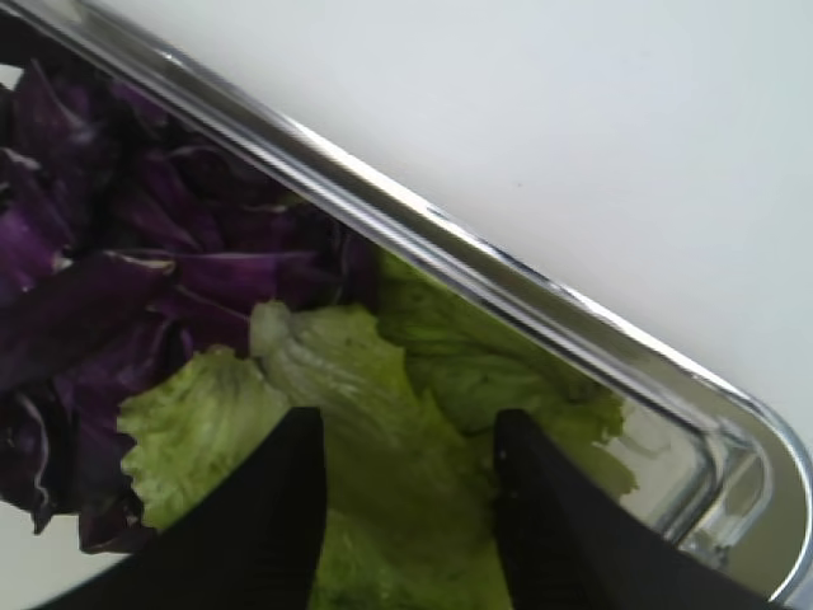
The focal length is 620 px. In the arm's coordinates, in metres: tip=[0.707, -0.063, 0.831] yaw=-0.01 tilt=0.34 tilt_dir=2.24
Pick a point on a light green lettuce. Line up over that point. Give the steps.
Light green lettuce: at (382, 380)
Spot straight below the gripper: (411, 453)
Error right in the picture ≈ -0.006 m
Error up in the picture ≈ 0.013 m
Picture right, in the arm's axes = (cos(yaw), sin(yaw)) = (cos(-0.01), sin(-0.01)) = (1.000, -0.010)
Picture up, in the arm's axes = (-sin(yaw), cos(yaw)) = (0.010, 1.000)
Move = error right * picture right + error up * picture up = -0.006 * (1.000, -0.010) + 0.013 * (0.010, 1.000) = (-0.006, 0.013) m
New position = tip + move = (0.707, -0.063) + (-0.006, 0.013) = (0.701, -0.050) m
Distance to move = sqrt((-0.006)^2 + 0.013^2) = 0.014 m
Lined up already (within 0.02 m)? 0.014 < 0.02, so yes
